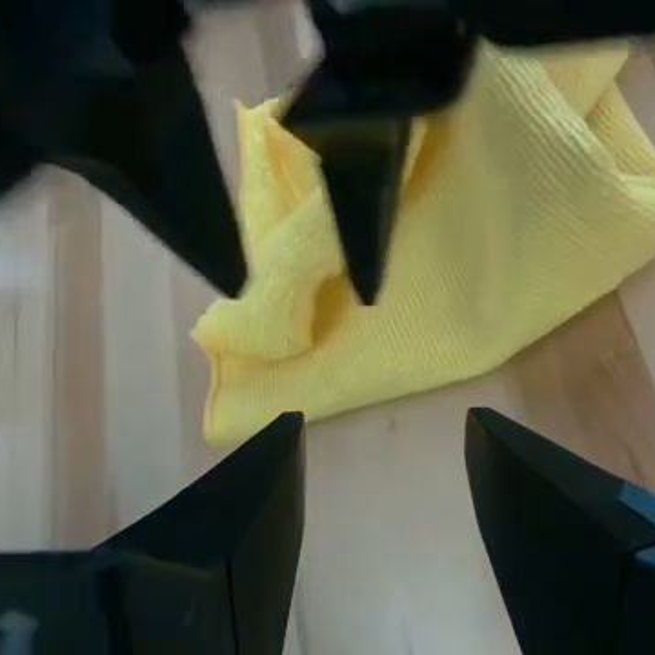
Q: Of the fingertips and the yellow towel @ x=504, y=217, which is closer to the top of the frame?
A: the yellow towel @ x=504, y=217
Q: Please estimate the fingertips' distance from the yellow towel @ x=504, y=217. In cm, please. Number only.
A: 9.4
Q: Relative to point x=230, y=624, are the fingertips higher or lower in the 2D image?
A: higher
